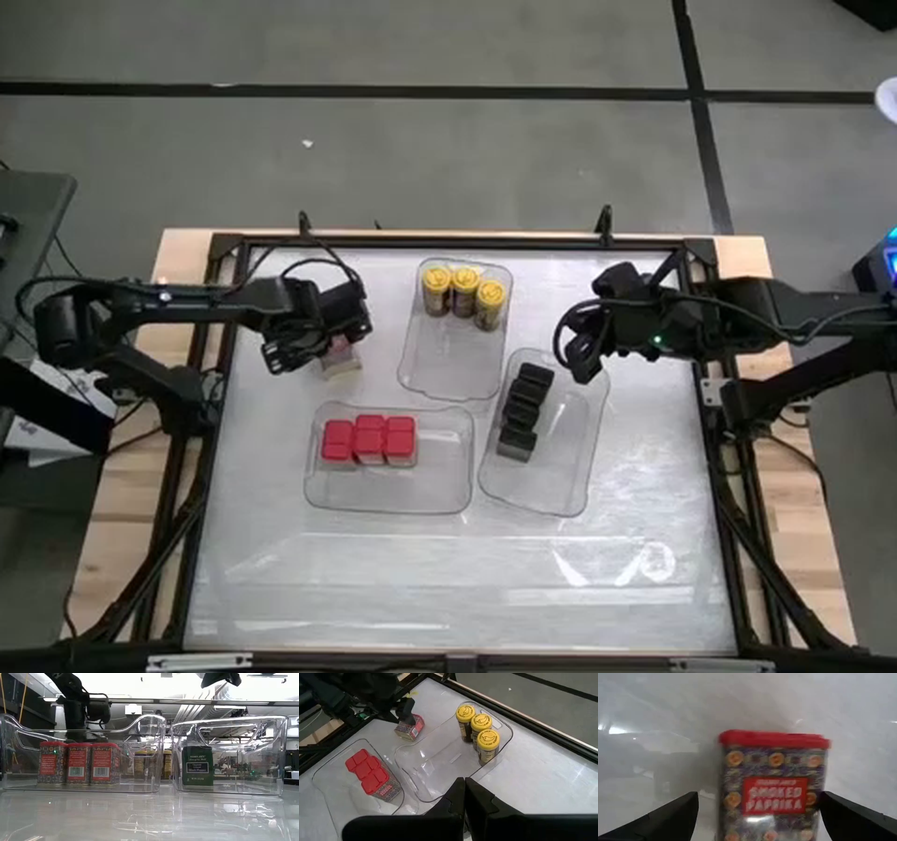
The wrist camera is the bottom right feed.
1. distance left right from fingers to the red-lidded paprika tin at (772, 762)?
Looks like 0.005m to the right.
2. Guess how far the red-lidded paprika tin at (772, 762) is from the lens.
0.095m from the camera.
